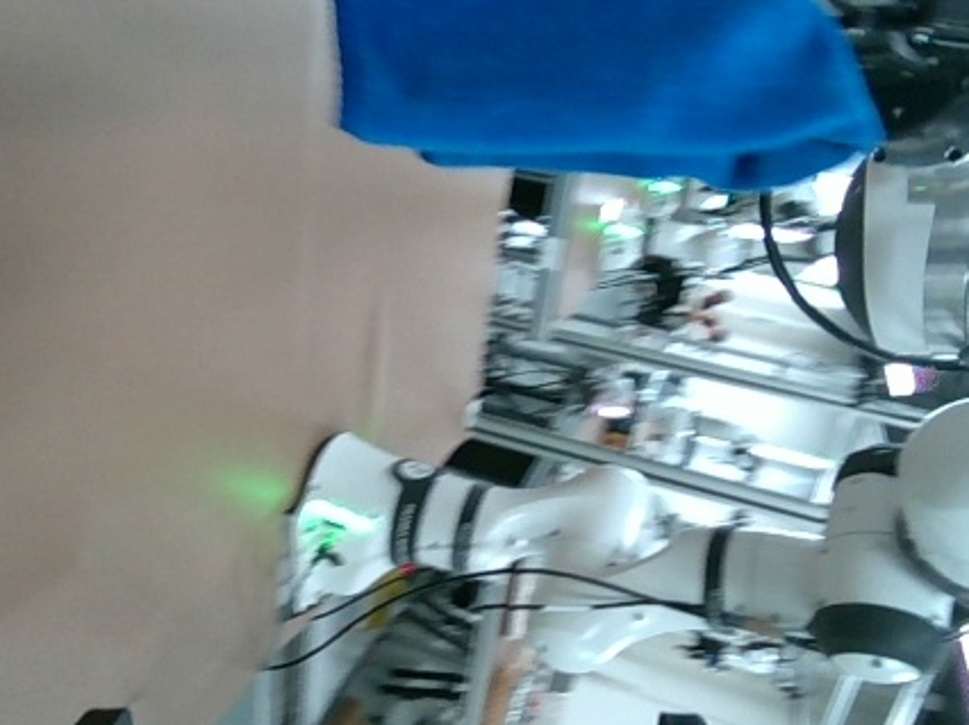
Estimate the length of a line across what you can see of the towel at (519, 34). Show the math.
Real size ~ 14.0 cm
Edges: (337, 34), (842, 34)
Size in the image = 842 - 337 = 505 px
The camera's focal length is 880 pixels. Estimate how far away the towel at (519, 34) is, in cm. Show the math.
Depth = focal length * real size / size in the image = 880 * 14.0 / 505 = 24.4 cm
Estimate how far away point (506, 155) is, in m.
0.27
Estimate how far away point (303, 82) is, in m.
0.81
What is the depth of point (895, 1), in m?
0.34
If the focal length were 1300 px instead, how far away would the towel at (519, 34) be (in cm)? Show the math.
Depth = focal length * real size / size in the image = 1300 * 14.0 / 505 = 36.0 cm
